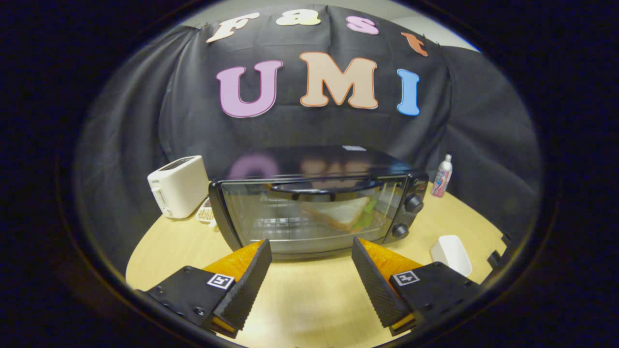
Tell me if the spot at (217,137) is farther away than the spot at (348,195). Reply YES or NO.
YES

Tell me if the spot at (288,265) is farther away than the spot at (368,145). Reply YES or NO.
NO

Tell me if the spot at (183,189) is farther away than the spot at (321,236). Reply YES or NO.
YES

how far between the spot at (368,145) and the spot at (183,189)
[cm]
Around 76.3 cm, point to point.

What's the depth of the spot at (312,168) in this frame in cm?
Looks like 21.6 cm.

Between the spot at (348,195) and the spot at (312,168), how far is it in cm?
Looks like 6.5 cm.

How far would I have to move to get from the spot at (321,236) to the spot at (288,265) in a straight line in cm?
Roughly 10.6 cm in a straight line.

